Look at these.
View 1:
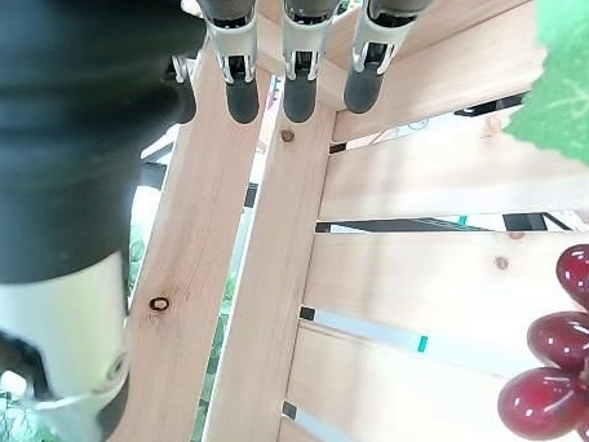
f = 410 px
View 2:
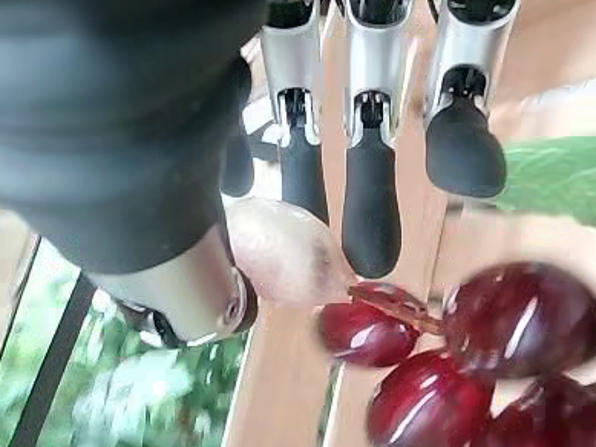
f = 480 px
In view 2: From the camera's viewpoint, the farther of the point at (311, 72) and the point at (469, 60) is the point at (311, 72).
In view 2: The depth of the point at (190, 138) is 6.2 centimeters.
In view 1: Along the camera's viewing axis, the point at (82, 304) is 6.7 centimeters out.
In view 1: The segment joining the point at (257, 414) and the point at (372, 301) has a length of 13.1 centimeters.
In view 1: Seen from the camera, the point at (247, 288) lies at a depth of 33.6 centimeters.
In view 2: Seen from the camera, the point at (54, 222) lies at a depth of 6.5 centimeters.
